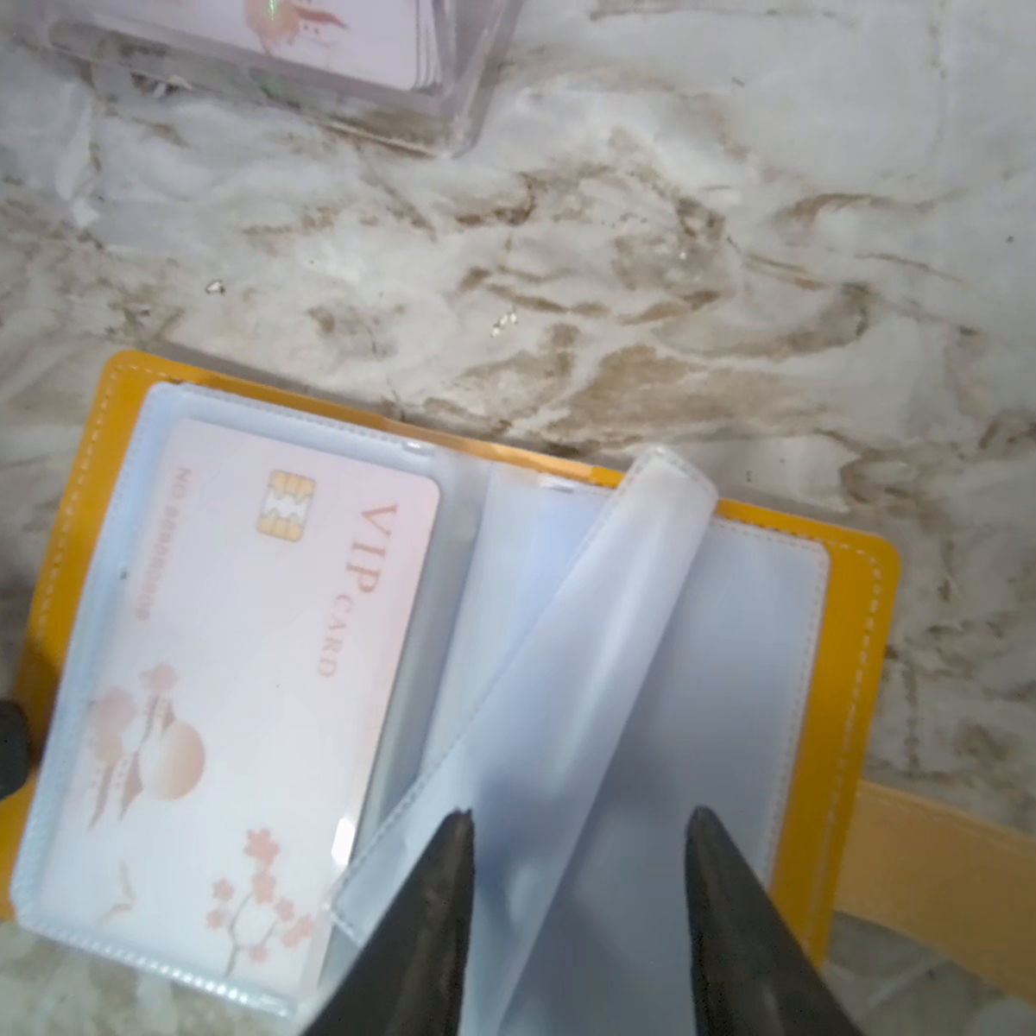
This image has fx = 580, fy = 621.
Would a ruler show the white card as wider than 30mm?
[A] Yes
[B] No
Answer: [A]
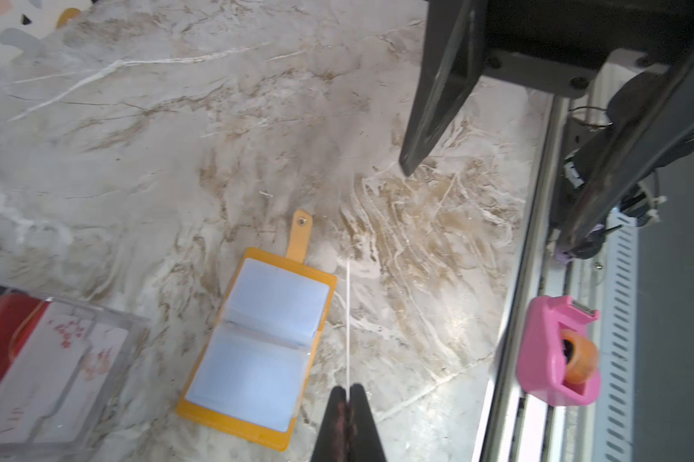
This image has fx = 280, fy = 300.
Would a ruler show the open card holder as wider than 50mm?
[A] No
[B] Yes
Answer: [B]
